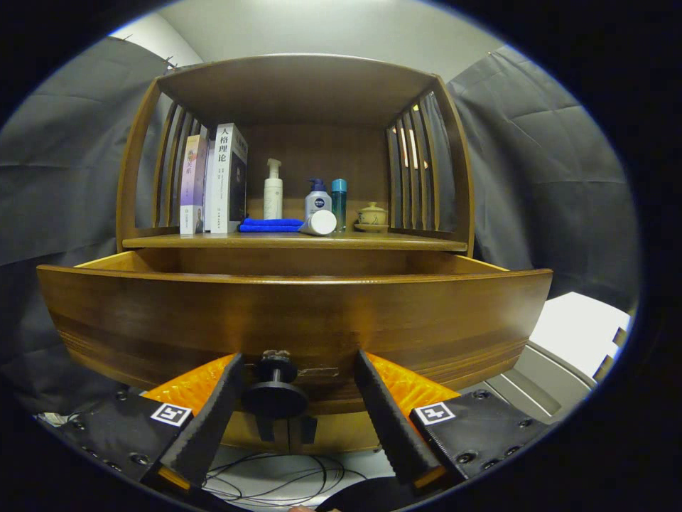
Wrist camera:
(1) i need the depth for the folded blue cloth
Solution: 45.3 centimeters.
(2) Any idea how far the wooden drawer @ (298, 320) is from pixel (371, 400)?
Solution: 6.9 centimeters.
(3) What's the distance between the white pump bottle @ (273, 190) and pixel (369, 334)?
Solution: 45.8 centimeters.
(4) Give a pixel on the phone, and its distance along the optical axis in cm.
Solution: I don't see the phone anywhere in the frame.
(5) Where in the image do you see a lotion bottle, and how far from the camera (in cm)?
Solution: (317, 199), 51.3 centimeters
